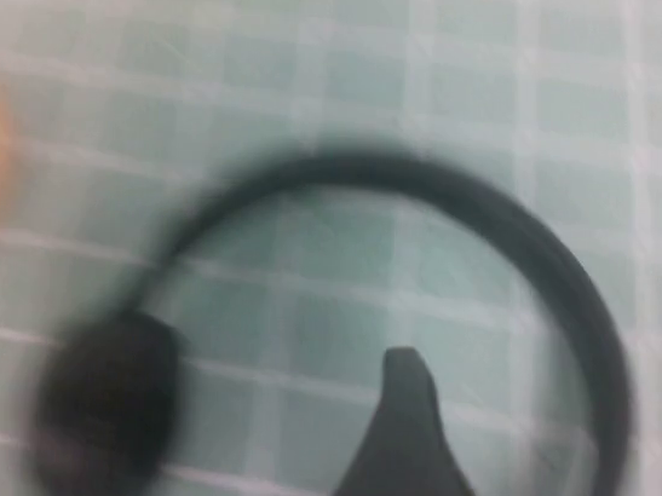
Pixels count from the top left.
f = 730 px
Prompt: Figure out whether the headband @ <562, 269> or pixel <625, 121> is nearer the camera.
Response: Closer: the headband @ <562, 269>

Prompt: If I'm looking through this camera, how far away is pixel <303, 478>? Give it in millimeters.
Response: 306 mm from the camera.

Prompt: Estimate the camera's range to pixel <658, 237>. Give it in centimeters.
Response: The depth is 36.3 cm.

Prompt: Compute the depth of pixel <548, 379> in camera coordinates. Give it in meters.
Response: Around 0.329 m.

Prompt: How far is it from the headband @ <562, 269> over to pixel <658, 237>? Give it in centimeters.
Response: Looks like 6.2 cm.

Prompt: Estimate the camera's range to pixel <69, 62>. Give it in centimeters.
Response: I'd say 38.7 cm.

